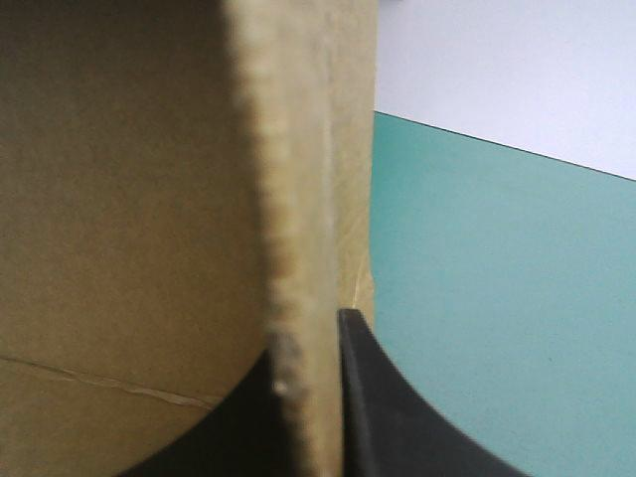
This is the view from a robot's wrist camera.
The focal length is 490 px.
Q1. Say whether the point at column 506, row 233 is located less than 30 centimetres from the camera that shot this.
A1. No

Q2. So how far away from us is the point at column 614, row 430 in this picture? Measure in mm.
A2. 382 millimetres

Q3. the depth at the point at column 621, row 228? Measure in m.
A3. 0.477 metres

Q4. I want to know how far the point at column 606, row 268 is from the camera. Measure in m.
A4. 0.456 metres

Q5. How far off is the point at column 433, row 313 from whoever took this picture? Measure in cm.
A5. 44.4 centimetres

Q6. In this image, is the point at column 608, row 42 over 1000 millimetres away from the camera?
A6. No

